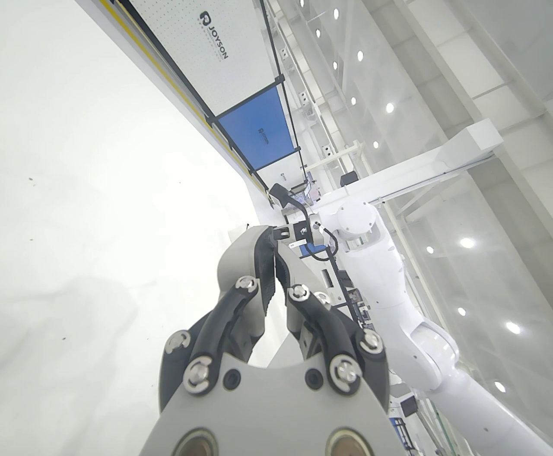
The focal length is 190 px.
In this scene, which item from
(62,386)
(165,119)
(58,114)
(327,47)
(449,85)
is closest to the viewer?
(62,386)

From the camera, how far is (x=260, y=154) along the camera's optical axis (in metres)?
2.430

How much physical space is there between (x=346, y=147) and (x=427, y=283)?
338.1 centimetres

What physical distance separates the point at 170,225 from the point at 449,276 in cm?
472.9

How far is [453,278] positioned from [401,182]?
228.2 centimetres

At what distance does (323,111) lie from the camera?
175.87 inches

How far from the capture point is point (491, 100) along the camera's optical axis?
2.132 metres

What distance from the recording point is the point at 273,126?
206.5cm

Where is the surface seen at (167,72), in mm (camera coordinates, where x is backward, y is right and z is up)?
(-1521, -807, 1247)

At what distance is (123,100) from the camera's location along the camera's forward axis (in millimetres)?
262

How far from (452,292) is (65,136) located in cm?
499.6

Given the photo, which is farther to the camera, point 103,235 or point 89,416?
point 103,235

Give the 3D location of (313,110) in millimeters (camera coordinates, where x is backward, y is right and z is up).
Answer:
(-4195, 964, 2623)

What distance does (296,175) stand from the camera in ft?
10.188

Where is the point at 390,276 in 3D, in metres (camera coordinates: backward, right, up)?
(-0.373, 0.236, -0.089)

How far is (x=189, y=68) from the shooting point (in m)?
1.454

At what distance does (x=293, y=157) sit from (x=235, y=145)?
88.8 centimetres

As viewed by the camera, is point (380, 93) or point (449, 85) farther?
point (380, 93)

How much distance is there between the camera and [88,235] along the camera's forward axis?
0.555ft

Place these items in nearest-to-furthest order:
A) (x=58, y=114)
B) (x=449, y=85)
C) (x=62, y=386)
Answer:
(x=62, y=386), (x=58, y=114), (x=449, y=85)

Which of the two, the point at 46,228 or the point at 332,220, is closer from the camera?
the point at 46,228

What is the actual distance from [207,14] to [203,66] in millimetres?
291

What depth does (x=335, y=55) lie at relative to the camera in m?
4.088
